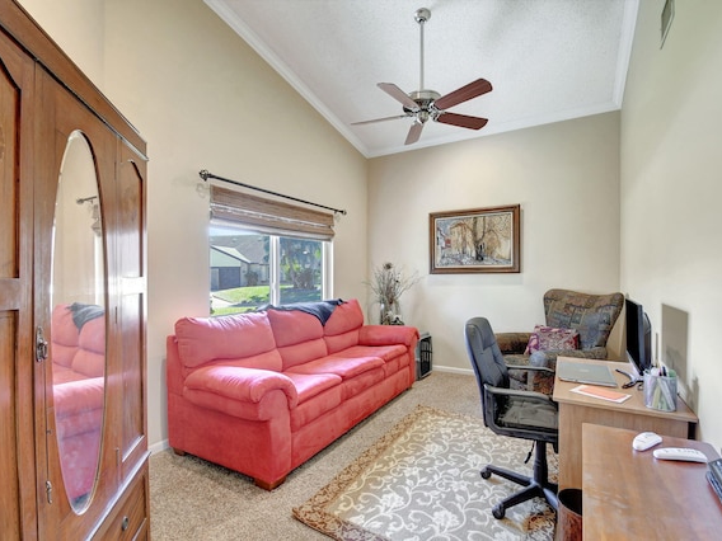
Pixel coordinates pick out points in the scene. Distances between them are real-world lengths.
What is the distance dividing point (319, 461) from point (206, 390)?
94cm

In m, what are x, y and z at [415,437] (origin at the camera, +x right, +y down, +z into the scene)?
(0.44, 1.35, 2.90)

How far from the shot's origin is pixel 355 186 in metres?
5.14

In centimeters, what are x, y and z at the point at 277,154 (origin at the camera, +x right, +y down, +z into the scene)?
(-88, -124, 381)

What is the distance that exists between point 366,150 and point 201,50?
2.70 m

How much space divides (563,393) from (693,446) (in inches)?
21.4

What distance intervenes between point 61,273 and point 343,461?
7.23 ft

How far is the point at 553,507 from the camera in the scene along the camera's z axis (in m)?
1.97

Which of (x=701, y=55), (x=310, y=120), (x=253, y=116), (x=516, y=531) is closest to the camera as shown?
(x=701, y=55)

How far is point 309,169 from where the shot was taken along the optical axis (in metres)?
4.27

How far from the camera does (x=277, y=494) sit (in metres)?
2.16

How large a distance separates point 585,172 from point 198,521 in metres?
4.67

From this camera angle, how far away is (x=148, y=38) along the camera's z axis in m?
2.66

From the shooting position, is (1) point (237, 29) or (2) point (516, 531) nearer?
(2) point (516, 531)

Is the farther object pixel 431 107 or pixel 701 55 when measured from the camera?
pixel 431 107

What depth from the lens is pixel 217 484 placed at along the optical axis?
2280mm

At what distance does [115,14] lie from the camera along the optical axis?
2461mm

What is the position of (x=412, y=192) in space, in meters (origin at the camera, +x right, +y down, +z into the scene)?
(0.73, -1.10, 5.04)

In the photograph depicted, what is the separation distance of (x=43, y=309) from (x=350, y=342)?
3353mm

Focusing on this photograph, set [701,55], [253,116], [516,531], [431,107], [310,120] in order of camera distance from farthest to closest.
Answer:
[310,120]
[253,116]
[431,107]
[516,531]
[701,55]

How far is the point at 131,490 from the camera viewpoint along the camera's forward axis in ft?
4.18

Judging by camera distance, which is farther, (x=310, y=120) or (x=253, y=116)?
(x=310, y=120)

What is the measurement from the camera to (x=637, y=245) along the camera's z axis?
285 cm
